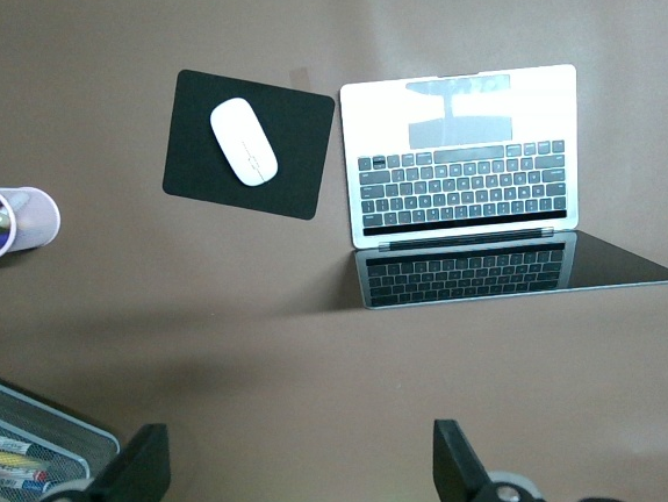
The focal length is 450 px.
Can you tell how far the spot at <501, 385> is from the camera?
Around 632 mm

What's the camera depth reading for the spot at <180, 237>?
Around 607 mm

Check whether the distance from the camera to the spot at <234, 303> is below 2000 mm. (Y/N)
Y

How far is the spot at <91, 416> from where the picture was taken?
Around 635 mm

From where this photo was taken, how far away is the spot at <574, 194>?
Around 597 mm

What's the straight distance from the spot at <501, 385> over to the spot at <234, 303>?
Around 393 mm

What is the distance between the camera and the spot at <128, 208>?
Around 602 mm

From where this photo was taken, how far away is the spot at <561, 50>?
Around 581 mm

